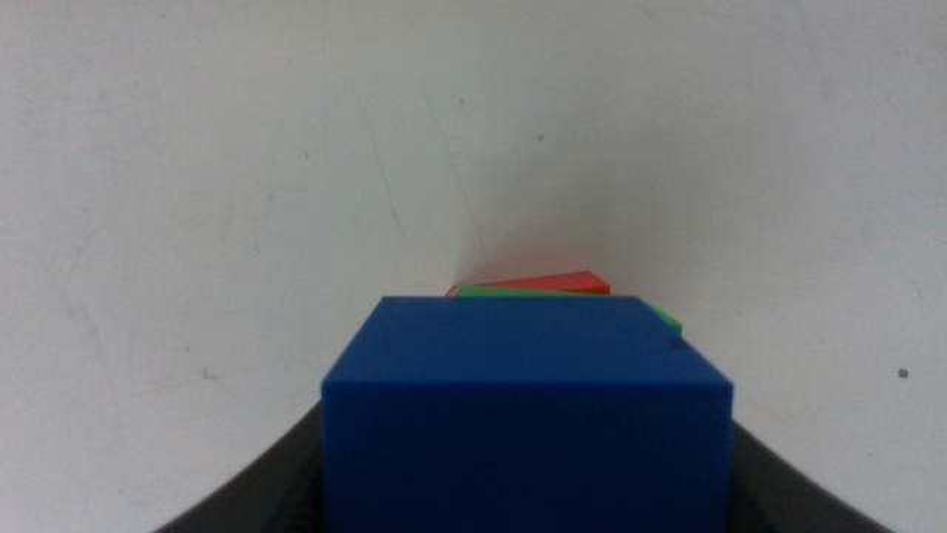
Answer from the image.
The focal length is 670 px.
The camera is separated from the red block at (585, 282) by 24.0 centimeters.
